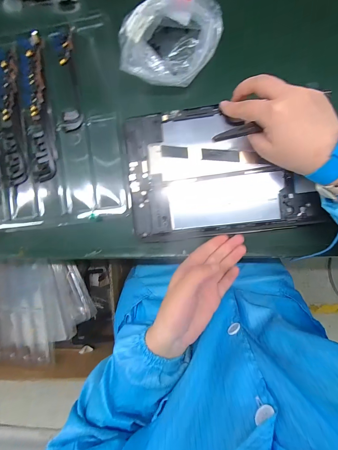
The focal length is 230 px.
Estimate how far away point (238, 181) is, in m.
0.273
